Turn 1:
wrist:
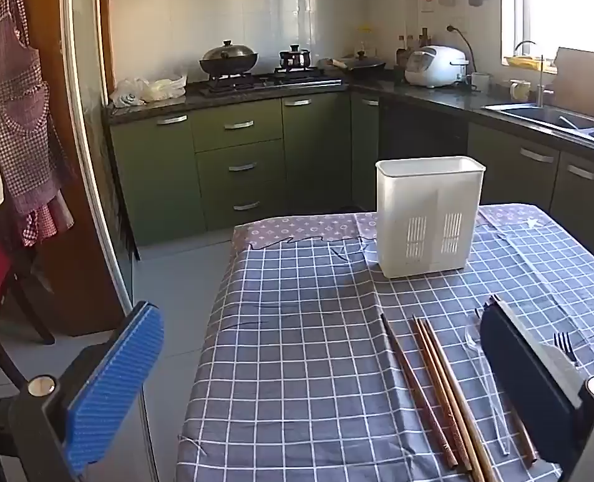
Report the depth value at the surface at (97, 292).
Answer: The range from the camera to the surface at (97, 292) is 135 cm.
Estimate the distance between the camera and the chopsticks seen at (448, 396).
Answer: From the viewpoint of this photo, the chopsticks seen at (448, 396) are 34 cm away.
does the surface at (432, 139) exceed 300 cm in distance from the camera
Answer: no
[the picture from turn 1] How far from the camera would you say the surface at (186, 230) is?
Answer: The surface at (186, 230) lies at roughly 198 cm from the camera.
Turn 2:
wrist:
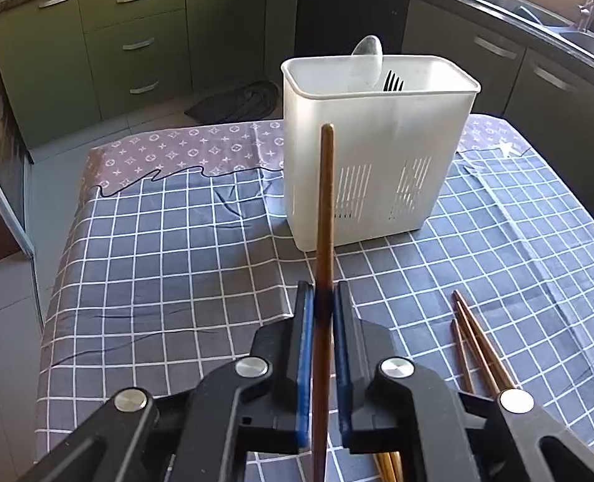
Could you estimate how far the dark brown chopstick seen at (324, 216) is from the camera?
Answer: In this image, the depth of the dark brown chopstick seen at (324, 216) is roughly 12 cm.
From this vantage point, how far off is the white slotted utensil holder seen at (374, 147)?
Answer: The camera is separated from the white slotted utensil holder seen at (374, 147) by 26 cm.
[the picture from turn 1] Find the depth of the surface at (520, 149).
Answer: Seen from the camera, the surface at (520, 149) lies at a depth of 103 cm.
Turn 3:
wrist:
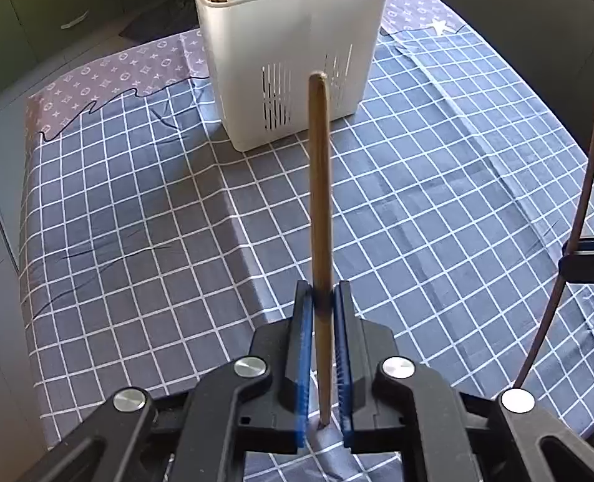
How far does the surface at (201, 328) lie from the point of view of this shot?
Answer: The range from the camera to the surface at (201, 328) is 27 cm.
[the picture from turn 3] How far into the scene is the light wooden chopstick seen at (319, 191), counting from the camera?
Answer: The light wooden chopstick seen at (319, 191) is at a depth of 11 cm.
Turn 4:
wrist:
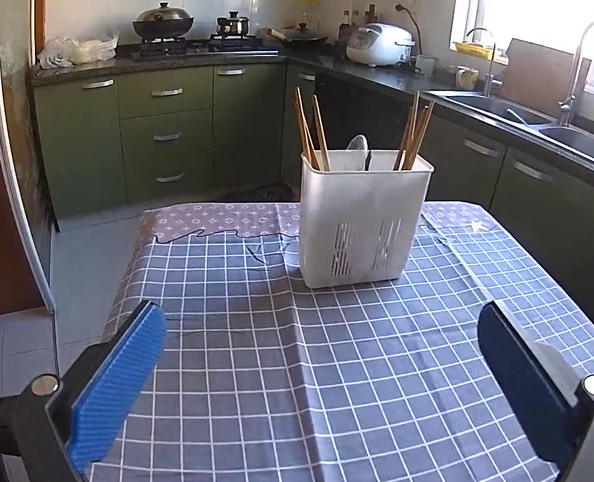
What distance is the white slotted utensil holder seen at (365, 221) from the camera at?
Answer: The distance between the lens and the white slotted utensil holder seen at (365, 221) is 42 cm.
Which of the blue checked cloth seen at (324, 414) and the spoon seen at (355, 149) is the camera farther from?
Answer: Of the blue checked cloth seen at (324, 414) and the spoon seen at (355, 149), the one with the larger depth is the spoon.
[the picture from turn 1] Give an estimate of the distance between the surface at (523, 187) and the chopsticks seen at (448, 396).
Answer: In the real scene, the surface at (523, 187) and the chopsticks seen at (448, 396) are separated by 98 cm, point to point.
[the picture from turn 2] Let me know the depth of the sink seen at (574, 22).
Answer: The picture puts the sink seen at (574, 22) at a depth of 85 cm.
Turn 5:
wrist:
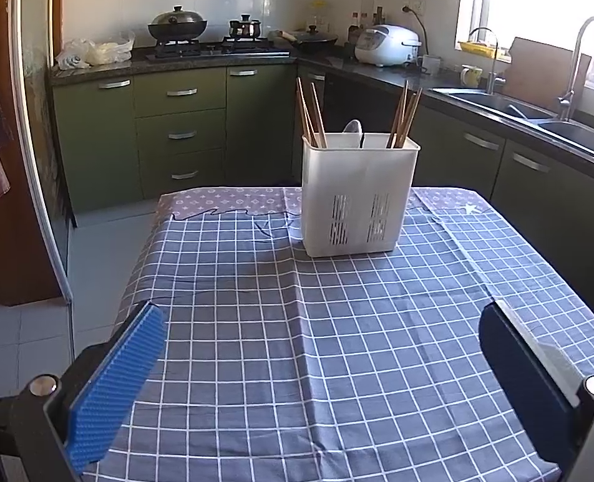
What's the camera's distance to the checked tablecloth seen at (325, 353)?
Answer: From the viewpoint of this photo, the checked tablecloth seen at (325, 353) is 38 cm away.
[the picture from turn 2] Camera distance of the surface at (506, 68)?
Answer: The camera's distance to the surface at (506, 68) comes out to 77 cm.
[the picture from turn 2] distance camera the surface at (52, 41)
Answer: The surface at (52, 41) sits 115 cm from the camera.
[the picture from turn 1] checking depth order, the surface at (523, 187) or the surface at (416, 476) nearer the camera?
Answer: Out of the surface at (523, 187) and the surface at (416, 476), closest to the camera is the surface at (416, 476).
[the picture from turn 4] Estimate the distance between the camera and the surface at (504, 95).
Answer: The surface at (504, 95) has a depth from the camera of 130 cm.
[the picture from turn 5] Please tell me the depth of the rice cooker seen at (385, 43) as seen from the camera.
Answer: The rice cooker seen at (385, 43) is at a depth of 161 cm.
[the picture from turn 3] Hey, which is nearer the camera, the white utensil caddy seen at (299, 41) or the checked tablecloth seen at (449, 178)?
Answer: Depth-wise, of the white utensil caddy seen at (299, 41) and the checked tablecloth seen at (449, 178), the nearer is the white utensil caddy.
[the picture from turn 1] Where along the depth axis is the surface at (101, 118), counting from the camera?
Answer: The z-distance from the camera to the surface at (101, 118) is 155 cm.
